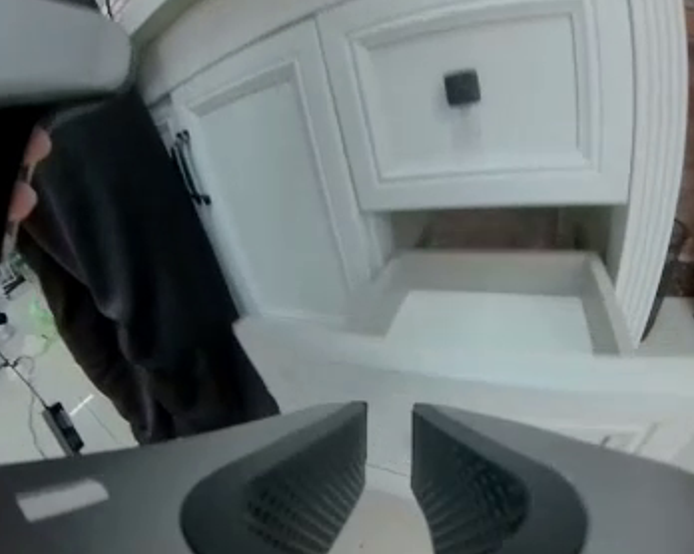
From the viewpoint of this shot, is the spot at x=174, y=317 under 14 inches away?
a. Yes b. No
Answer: b
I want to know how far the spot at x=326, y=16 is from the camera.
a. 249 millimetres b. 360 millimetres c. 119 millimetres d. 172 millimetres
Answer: a
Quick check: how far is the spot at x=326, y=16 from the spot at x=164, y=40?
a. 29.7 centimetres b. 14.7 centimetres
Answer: a
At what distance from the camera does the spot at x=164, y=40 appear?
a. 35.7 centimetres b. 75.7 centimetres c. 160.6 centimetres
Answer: a
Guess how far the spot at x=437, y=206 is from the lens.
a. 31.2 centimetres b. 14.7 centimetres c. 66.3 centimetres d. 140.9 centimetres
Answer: a
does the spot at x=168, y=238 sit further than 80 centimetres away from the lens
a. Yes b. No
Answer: b
